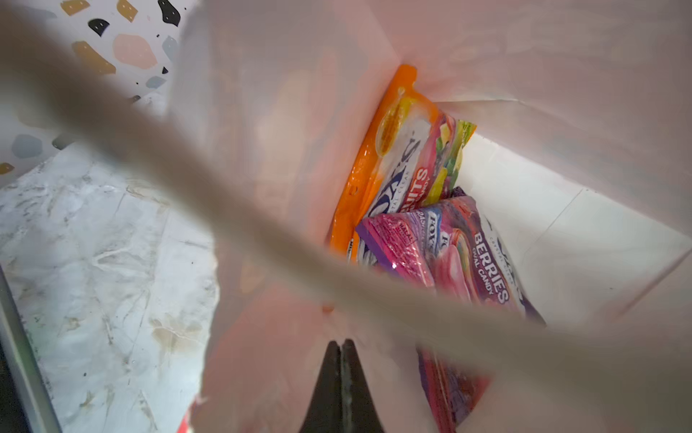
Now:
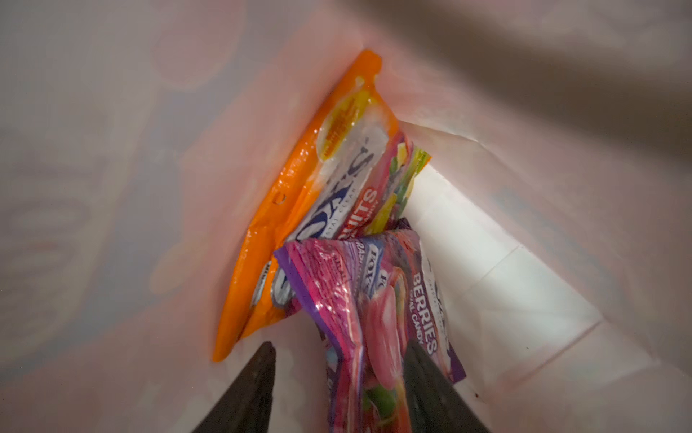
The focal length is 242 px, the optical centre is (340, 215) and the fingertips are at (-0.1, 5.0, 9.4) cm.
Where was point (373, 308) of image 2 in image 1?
[440, 264]
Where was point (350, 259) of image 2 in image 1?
[414, 225]
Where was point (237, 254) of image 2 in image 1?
[329, 235]
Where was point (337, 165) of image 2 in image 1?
[393, 157]
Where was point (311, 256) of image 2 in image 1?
[382, 227]
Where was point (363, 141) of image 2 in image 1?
[410, 134]
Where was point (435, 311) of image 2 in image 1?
[501, 265]
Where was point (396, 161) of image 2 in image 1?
[441, 140]
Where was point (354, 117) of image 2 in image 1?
[401, 118]
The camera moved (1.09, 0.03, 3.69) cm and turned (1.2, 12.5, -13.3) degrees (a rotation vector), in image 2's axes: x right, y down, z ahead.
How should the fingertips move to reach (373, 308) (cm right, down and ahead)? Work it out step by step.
In image 1: (440, 264)
Lens distortion: small, but non-square pixels can throw off triangulation
Depth ≈ 13.8 cm
Right of the camera ≈ 1.9 cm
Down from the camera ≈ 5.0 cm
From the fingertips = (right, down, depth) − fingertips = (1.9, 5.0, 13.8) − (-0.1, 5.0, 9.4) = (2.0, 0.0, 4.4) cm
Would the fingertips close on that exact spot? no
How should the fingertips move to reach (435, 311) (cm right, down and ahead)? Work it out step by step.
In image 1: (501, 265)
Lens distortion: small, but non-square pixels can throw off triangulation
Depth ≈ 17.8 cm
Right of the camera ≈ 7.0 cm
Down from the camera ≈ 6.7 cm
From the fingertips = (right, down, depth) − fingertips = (7.0, 6.7, 17.8) − (-0.1, 5.0, 9.4) = (7.1, 1.7, 8.4) cm
Would the fingertips close on that exact spot? no
